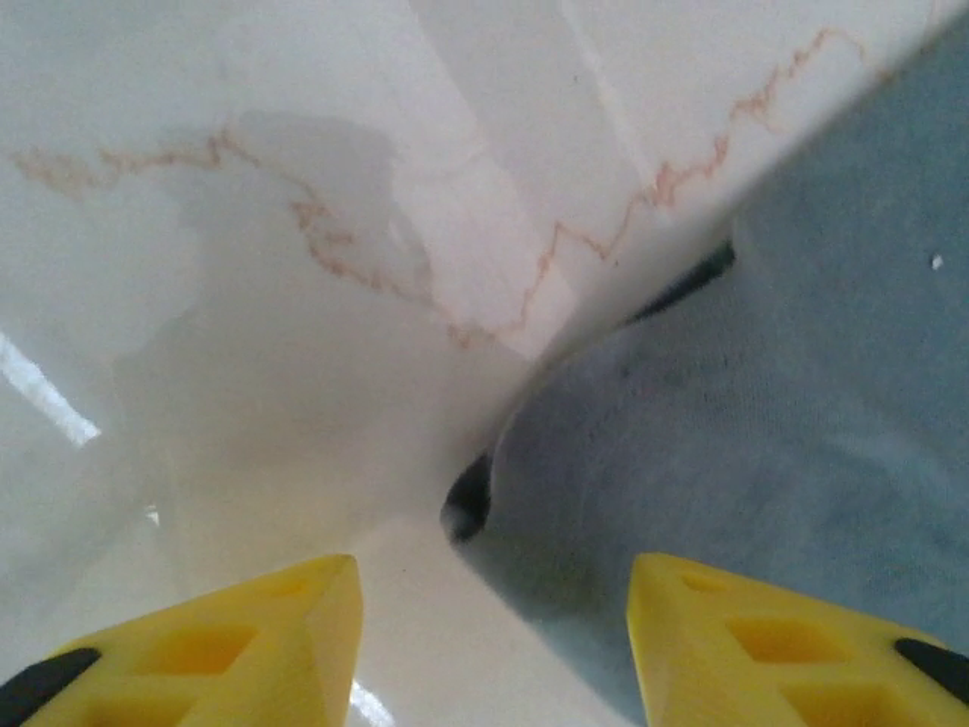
what in-plane offset gets the end effector aligned with the t-shirt at (757, 424) in the wrist cam view
[cm] Leave out the unit. Positive means right and down.
Answer: (+5.3, -0.9)
Please estimate how far the t-shirt at (757, 424) lies ahead of the gripper tips along its pointing axis. [cm] Leave out the unit.
Answer: 3.3
